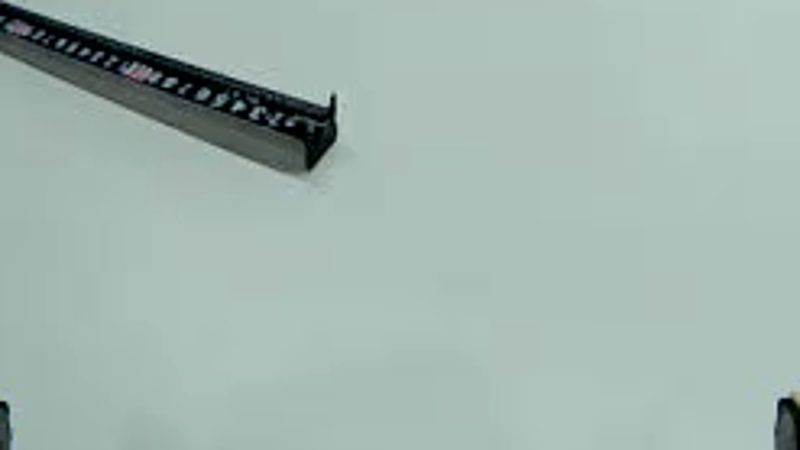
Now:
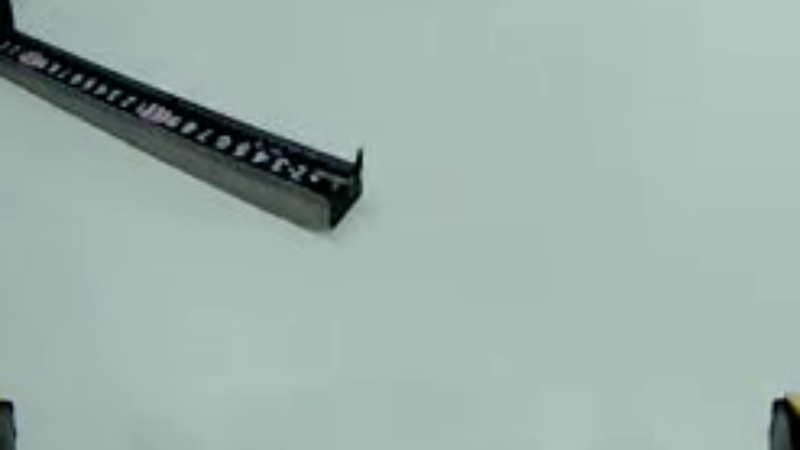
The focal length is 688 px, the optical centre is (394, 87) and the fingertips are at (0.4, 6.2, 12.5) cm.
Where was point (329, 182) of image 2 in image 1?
[304, 126]
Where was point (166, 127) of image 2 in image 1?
[148, 84]
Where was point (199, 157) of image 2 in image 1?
[178, 109]
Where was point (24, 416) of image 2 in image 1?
[18, 413]
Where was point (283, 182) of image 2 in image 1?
[260, 129]
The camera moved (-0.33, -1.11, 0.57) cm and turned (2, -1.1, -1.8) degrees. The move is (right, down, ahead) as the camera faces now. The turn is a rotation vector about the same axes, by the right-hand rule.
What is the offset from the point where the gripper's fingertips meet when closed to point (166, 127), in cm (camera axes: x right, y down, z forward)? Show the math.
Match in image 1: (148, 84)
Lens distortion: too large to triangulate
Estimated depth ≈ 29.2 cm
Right of the camera ≈ -10.1 cm
Down from the camera ≈ 1.8 cm
Offset = (right, down, depth) − fingertips = (-10.1, 1.8, 29.2) − (0.4, 6.2, 12.5) = (-10.5, -4.4, 16.7) cm
Between the fingers? no
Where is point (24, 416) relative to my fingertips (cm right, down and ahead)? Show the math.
Match in image 1: (18, 413)
Lens distortion: too large to triangulate
Estimated depth ≈ 18.7 cm
Right of the camera ≈ -12.4 cm
Down from the camera ≈ 11.0 cm
Offset = (right, down, depth) − fingertips = (-12.4, 11.0, 18.7) − (0.4, 6.2, 12.5) = (-12.8, 4.8, 6.2) cm
Between the fingers? no
